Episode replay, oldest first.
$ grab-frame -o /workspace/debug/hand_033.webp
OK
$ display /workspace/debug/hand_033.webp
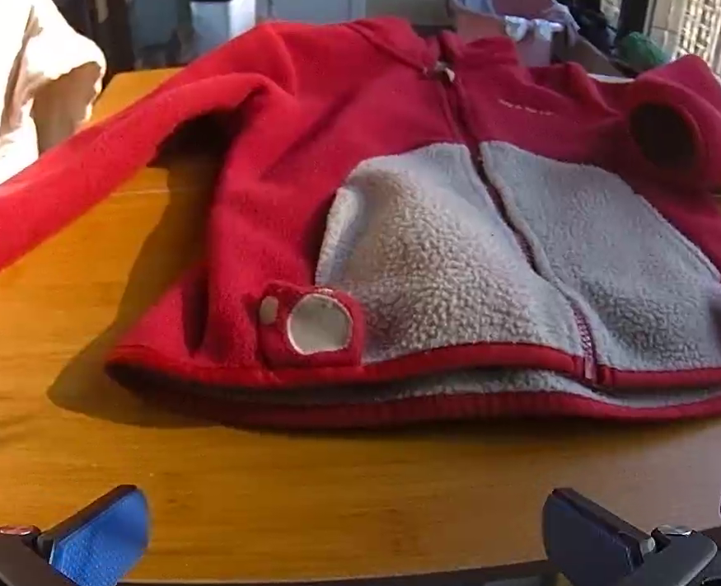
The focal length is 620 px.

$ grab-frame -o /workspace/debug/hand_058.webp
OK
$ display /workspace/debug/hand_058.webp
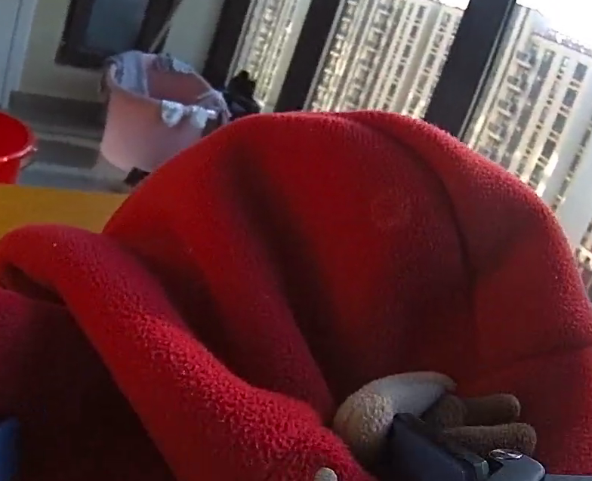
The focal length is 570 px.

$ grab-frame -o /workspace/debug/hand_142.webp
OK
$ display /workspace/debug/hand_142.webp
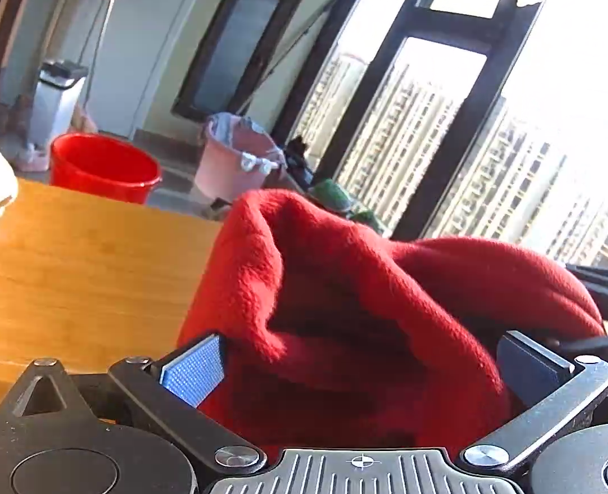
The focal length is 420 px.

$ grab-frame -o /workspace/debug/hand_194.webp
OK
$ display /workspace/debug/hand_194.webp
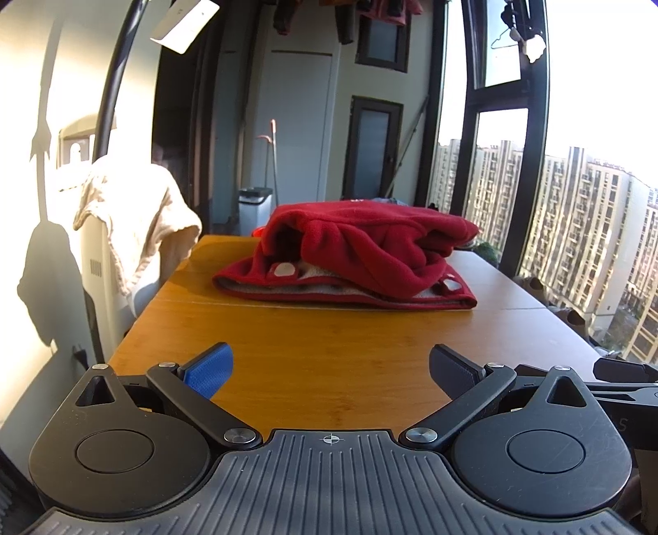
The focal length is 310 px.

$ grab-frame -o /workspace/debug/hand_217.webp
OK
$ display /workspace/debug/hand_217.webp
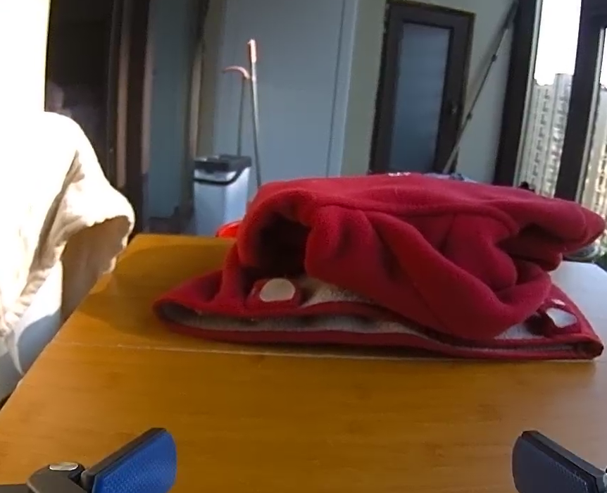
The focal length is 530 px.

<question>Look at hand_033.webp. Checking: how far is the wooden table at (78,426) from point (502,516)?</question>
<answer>18.4 cm</answer>
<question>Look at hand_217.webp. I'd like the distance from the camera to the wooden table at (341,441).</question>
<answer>27.8 cm</answer>
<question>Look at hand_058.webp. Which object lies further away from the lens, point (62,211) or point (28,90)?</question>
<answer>Point (28,90)</answer>
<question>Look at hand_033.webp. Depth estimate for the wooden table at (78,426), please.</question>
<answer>24.8 cm</answer>
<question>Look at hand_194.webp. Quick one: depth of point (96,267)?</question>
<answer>37.0 cm</answer>
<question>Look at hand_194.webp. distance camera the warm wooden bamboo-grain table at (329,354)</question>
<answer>29.4 cm</answer>
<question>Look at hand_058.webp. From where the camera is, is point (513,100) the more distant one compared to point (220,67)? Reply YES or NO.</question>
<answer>NO</answer>
